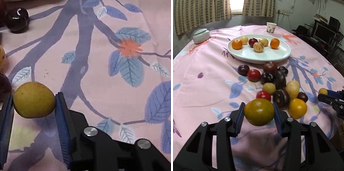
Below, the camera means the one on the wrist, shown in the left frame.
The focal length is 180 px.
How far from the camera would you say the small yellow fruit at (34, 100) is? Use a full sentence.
From the lens, the small yellow fruit at (34, 100) is about 10.6 centimetres away.

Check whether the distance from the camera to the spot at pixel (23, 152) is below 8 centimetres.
Nope

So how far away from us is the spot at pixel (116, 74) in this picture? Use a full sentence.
Measured from the camera, the spot at pixel (116, 74) is 17.3 centimetres away.

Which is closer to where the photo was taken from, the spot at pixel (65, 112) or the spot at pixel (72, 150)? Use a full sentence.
Out of the spot at pixel (65, 112) and the spot at pixel (72, 150), closest to the camera is the spot at pixel (72, 150).

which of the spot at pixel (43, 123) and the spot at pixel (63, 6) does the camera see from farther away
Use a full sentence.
Between the spot at pixel (43, 123) and the spot at pixel (63, 6), the one lying at greater depth is the spot at pixel (63, 6).

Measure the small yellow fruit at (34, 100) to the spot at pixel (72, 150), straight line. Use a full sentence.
The real-world distance between the small yellow fruit at (34, 100) and the spot at pixel (72, 150) is approximately 4.5 centimetres.

